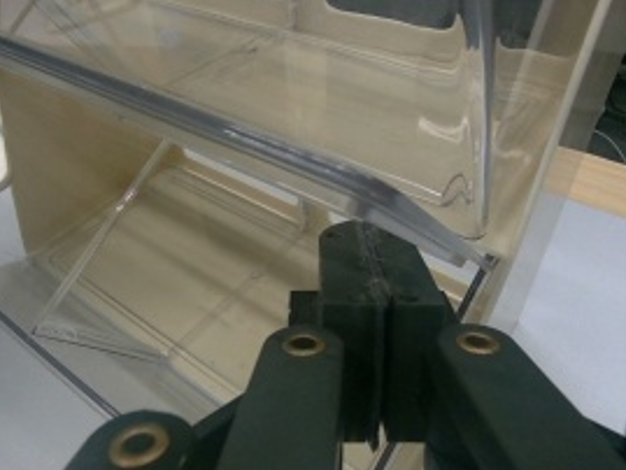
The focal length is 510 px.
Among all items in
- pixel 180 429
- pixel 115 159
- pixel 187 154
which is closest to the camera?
pixel 180 429

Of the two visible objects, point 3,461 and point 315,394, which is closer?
point 315,394

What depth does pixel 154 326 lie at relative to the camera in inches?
10.86

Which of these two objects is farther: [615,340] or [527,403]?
[615,340]

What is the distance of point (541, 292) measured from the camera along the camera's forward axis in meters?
0.284

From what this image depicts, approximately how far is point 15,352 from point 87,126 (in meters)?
0.140

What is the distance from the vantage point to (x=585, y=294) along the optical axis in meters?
0.280

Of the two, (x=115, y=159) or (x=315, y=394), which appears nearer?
(x=315, y=394)

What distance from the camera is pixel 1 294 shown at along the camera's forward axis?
30.0 centimetres

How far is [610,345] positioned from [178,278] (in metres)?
0.238

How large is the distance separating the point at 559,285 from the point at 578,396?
0.234 feet

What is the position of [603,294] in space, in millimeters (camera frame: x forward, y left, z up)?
(279, -162, -33)

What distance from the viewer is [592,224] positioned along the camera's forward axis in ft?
1.052

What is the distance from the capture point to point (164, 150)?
36.6cm

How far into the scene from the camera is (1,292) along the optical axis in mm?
302

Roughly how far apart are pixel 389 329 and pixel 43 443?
21.7 centimetres

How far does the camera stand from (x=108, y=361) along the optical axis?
262 mm

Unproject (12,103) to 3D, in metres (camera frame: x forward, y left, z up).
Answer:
(0.271, 0.161, 0.071)

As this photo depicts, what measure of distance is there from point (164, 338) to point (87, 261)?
83mm

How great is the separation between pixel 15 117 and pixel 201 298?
14.2 centimetres

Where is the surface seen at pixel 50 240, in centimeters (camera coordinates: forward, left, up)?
(32.4, 16.9, -0.4)

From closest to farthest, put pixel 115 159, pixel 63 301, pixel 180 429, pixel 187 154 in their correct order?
pixel 180 429
pixel 63 301
pixel 115 159
pixel 187 154

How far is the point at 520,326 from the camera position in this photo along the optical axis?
0.876ft
